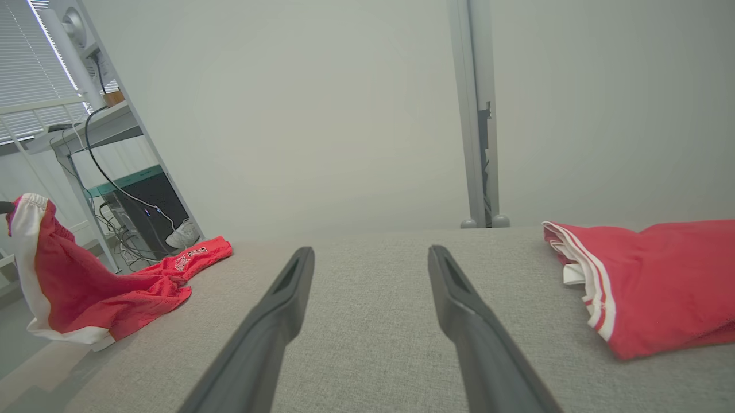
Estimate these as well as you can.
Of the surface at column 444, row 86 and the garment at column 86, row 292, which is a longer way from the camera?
The surface at column 444, row 86
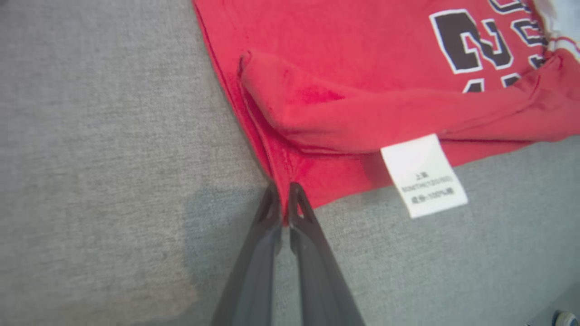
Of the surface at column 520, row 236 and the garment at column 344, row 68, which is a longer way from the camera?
The surface at column 520, row 236
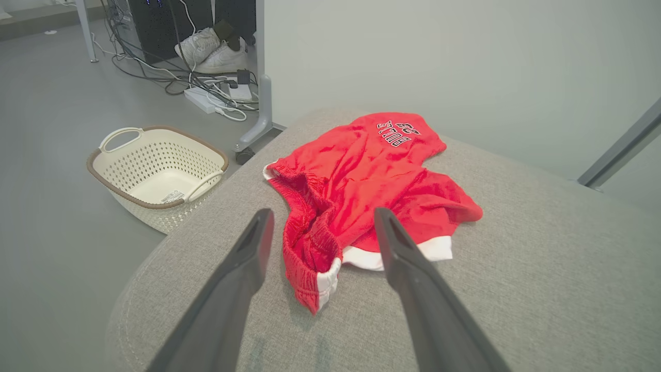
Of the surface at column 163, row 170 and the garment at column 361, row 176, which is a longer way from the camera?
The surface at column 163, row 170
